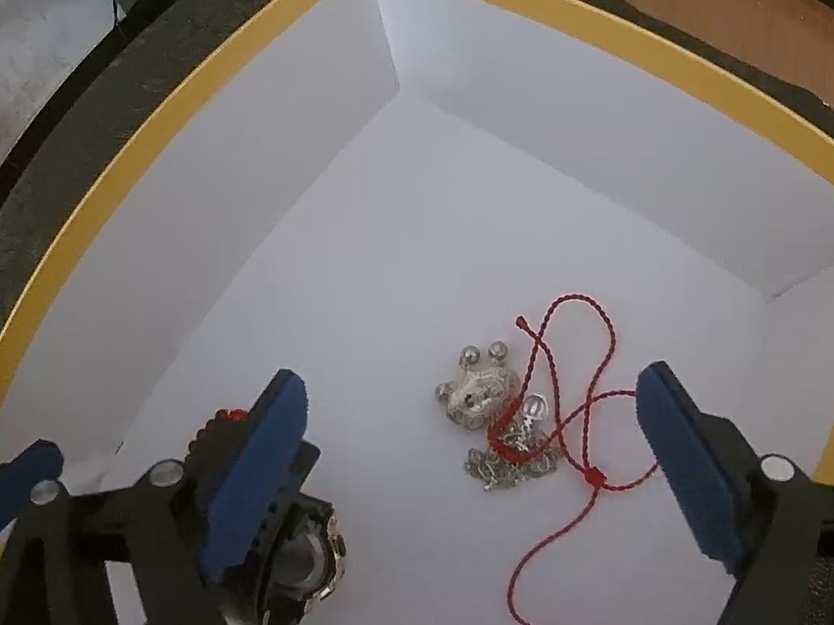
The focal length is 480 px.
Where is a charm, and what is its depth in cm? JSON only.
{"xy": [482, 393], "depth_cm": 19.7}
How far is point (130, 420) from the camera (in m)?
0.192
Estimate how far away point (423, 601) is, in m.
0.165
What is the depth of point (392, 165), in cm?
24.8
